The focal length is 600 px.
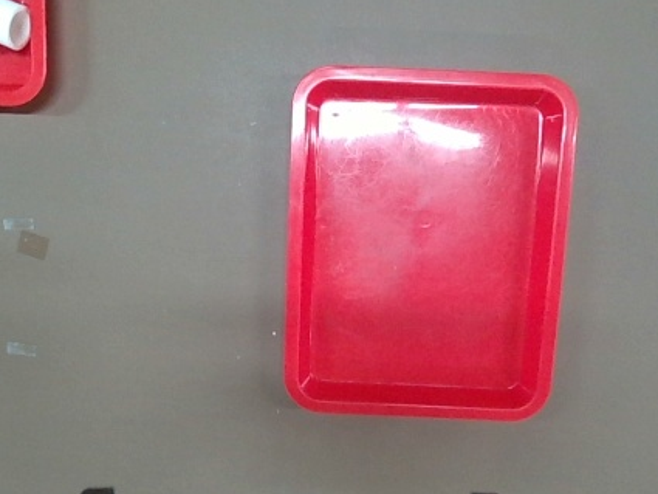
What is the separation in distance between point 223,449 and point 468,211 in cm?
35.7

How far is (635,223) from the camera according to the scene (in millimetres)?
590

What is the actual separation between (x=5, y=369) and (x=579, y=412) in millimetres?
608

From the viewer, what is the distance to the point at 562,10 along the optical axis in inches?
22.63

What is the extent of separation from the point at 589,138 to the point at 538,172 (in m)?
0.059

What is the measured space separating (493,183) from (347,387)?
25.2 cm

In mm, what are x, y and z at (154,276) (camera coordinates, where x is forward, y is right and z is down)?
(617, -179, 31)

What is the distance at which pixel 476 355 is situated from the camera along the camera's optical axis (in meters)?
0.606

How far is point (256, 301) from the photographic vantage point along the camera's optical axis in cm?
61.5

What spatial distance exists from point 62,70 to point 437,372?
48.0cm

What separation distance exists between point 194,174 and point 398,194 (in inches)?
8.04

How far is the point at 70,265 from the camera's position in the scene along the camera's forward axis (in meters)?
0.620

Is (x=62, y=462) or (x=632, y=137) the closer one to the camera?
(x=632, y=137)

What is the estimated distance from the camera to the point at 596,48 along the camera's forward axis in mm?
577

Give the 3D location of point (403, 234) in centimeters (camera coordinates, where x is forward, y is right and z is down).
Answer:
(60.0, 7.4, -1.2)

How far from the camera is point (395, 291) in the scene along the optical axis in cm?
60.5

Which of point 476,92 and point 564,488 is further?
point 564,488

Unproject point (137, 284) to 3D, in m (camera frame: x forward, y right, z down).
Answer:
(0.619, -0.198, 0.039)

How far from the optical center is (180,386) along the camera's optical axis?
2.055 feet

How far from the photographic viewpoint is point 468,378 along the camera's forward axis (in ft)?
1.998

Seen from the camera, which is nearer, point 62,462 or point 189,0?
point 189,0
